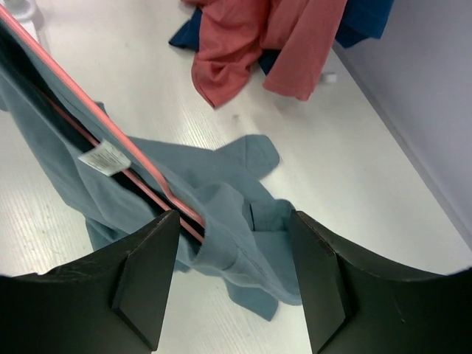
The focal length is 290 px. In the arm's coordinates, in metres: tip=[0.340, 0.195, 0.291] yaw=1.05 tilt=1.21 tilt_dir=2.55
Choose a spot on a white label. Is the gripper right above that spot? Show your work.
White label: at (104, 158)
Spot straight below the gripper: (200, 259)
Offset right in the image ~ -0.080 m
Offset up in the image ~ 0.044 m
Image right, in the arm's axes = (cos(yaw), sin(yaw)) = (cos(1.05), sin(1.05)) = (0.498, 0.867)
Image up, in the arm's axes = (-sin(yaw), cos(yaw)) = (-0.867, 0.498)
Move = offset right * image right + offset up * image up = -0.080 * (0.498, 0.867) + 0.044 * (-0.867, 0.498) = (-0.078, -0.047) m
New position = tip + move = (0.340, 0.195) + (-0.078, -0.047) = (0.262, 0.148) m
Length of the move = sqrt((-0.078)**2 + (-0.047)**2) = 0.091 m
Lined up (within 0.02 m)? 0.091 >= 0.02, so no
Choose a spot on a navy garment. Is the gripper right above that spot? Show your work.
Navy garment: at (364, 16)
Spot straight below the gripper: (200, 259)
Offset right in the image ~ 0.161 m
Offset up in the image ~ 0.249 m
Image right, in the arm's axes = (cos(yaw), sin(yaw)) = (cos(1.05), sin(1.05)) = (0.498, 0.867)
Image up, in the arm's axes = (-sin(yaw), cos(yaw)) = (-0.867, 0.498)
Move = offset right * image right + offset up * image up = 0.161 * (0.498, 0.867) + 0.249 * (-0.867, 0.498) = (-0.136, 0.264) m
New position = tip + move = (0.340, 0.195) + (-0.136, 0.264) = (0.204, 0.459) m
Length of the move = sqrt((-0.136)**2 + 0.264**2) = 0.297 m
Lined up (within 0.02 m)? 0.297 >= 0.02, so no
